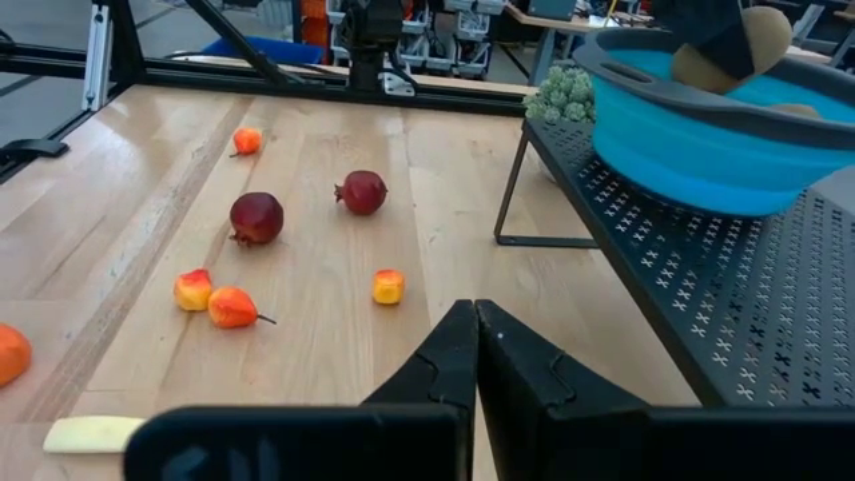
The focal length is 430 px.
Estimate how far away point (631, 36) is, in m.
0.347
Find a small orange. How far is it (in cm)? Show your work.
Location: (16, 349)
Edge pixels: (16, 329), (16, 378)
Size in pixels = 378 - 329 = 49 px
Physical size ~ 3.2 cm
Depth = focal length * physical size / size in pixels = 430 * 3.2 / 49 = 28.1 cm
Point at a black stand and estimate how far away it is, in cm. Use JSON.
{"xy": [524, 241], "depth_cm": 47.2}
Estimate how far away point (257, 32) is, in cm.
302.6
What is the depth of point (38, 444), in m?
0.251
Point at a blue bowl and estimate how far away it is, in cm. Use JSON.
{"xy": [728, 155], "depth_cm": 24.0}
